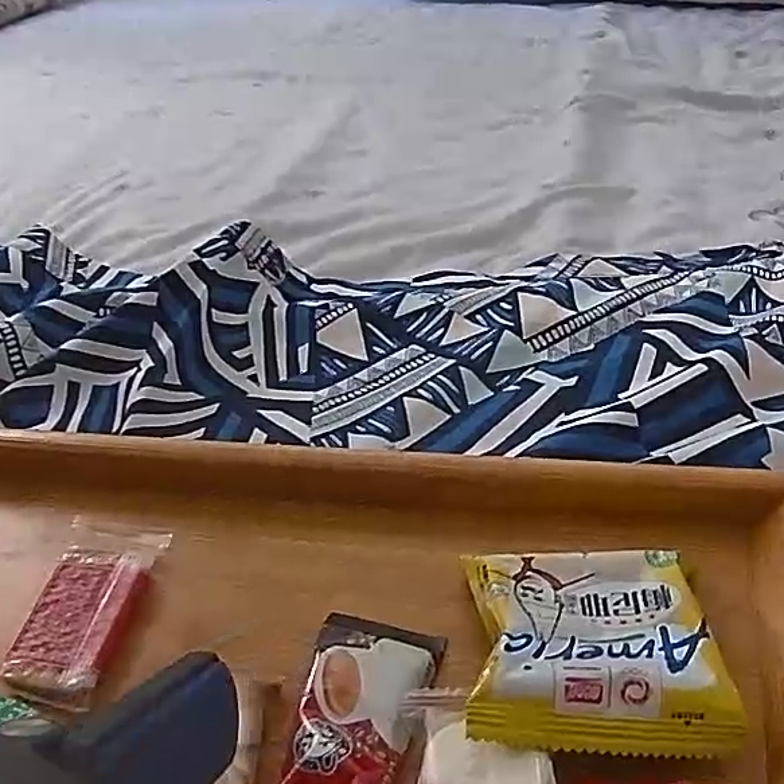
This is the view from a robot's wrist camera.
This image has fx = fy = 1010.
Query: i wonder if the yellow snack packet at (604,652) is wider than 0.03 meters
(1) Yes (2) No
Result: 1
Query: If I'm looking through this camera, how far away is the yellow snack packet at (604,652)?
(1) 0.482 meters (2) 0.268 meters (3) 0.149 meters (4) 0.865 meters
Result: 2
